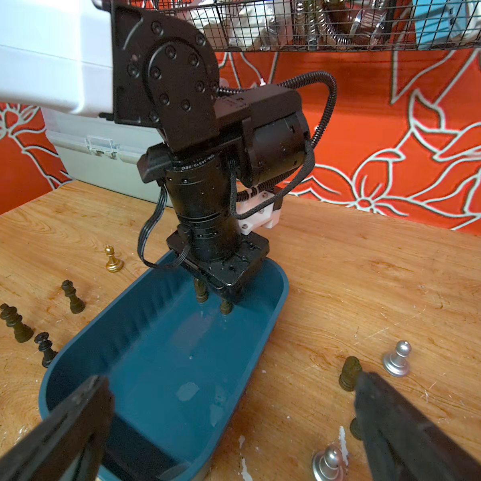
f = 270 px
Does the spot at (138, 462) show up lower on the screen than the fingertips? Yes.
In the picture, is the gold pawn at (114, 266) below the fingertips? No.
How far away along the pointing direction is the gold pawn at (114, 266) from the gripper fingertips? About 31.2 cm, forward only.
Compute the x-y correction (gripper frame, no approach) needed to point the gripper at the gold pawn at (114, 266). You'd move 19.9 cm left and 15.5 cm down.
